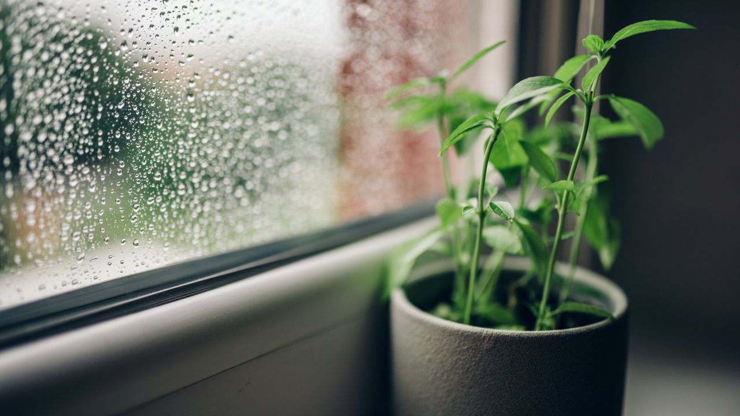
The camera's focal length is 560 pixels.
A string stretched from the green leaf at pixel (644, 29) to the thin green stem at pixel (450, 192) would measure 107 mm.
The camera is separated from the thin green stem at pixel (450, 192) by 266 mm.
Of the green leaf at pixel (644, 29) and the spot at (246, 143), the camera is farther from the spot at (246, 143).
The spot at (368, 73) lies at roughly 338 mm from the camera.
